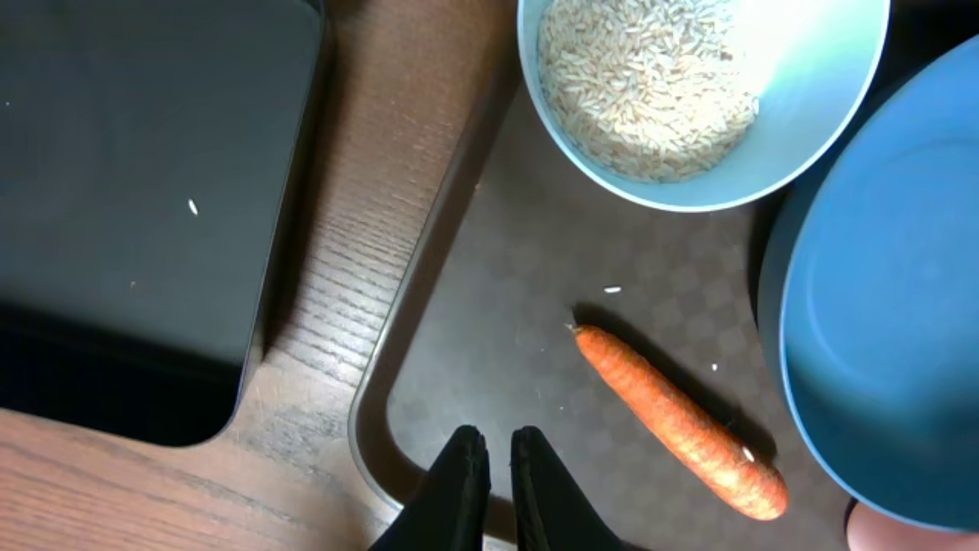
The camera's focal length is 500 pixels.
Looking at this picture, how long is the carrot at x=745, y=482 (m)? 0.124 meters.
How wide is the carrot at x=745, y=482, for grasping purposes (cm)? 2.2 centimeters.
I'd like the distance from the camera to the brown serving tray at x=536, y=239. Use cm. 21.6 centimeters.
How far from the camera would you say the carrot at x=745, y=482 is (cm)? 21.8 centimeters.
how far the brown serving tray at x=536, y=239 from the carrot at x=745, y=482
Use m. 0.142 meters.
